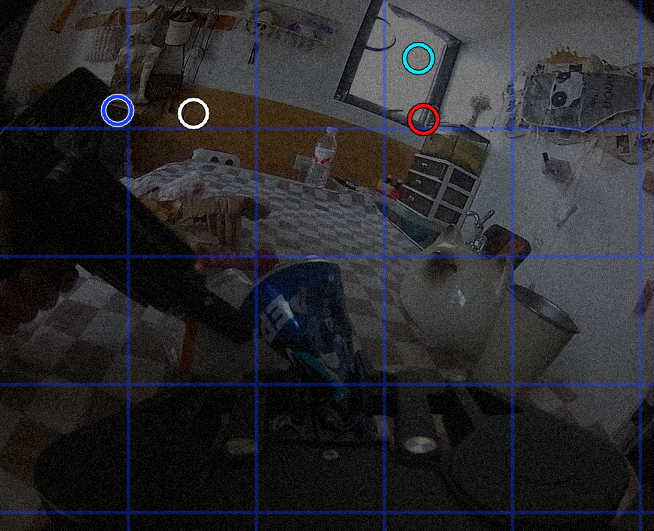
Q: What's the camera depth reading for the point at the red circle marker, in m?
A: ~1.64 m
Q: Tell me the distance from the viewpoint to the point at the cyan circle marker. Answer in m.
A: ~1.47 m
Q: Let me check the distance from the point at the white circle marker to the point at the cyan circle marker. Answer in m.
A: ~1.39 m
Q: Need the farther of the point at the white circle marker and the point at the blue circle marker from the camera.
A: The point at the white circle marker
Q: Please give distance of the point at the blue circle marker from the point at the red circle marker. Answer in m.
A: ~1.74 m
